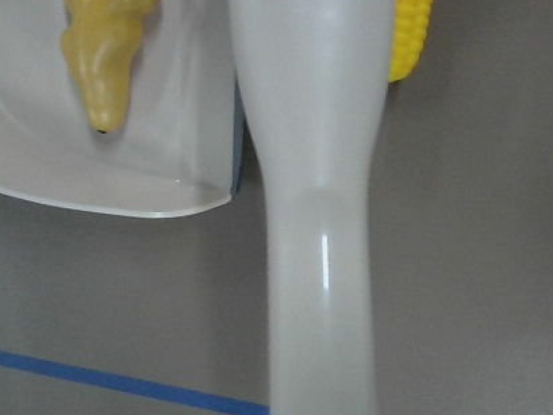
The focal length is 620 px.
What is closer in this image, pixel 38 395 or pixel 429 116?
pixel 429 116

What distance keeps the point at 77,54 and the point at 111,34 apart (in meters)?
0.02

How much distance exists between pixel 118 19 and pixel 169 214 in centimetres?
8.7

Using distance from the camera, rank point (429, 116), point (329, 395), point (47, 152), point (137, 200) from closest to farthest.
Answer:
point (329, 395), point (429, 116), point (137, 200), point (47, 152)

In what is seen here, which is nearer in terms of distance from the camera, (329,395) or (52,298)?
(329,395)

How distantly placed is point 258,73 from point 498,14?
0.542 ft

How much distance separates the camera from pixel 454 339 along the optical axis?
297 millimetres

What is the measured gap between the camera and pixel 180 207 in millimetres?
295

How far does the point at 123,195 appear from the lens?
0.30 m

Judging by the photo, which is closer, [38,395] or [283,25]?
[283,25]

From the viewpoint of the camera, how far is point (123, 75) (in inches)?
10.96

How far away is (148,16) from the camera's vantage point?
292 millimetres

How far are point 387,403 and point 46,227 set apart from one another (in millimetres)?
201

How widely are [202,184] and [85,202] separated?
0.180 ft

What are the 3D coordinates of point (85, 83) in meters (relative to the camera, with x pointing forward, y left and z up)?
(0.276, 0.084, 0.055)

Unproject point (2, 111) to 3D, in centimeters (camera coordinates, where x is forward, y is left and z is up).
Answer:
(32.2, 14.2, 5.0)

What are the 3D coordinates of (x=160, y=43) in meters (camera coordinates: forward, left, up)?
(0.293, 0.054, 0.076)

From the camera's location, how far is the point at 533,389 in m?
0.29

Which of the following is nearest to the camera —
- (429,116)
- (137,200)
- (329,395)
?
(329,395)

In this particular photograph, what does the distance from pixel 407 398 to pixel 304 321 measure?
0.21 m

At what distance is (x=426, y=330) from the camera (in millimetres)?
300

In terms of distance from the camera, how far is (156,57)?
295mm

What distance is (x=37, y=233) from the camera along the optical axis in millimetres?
338
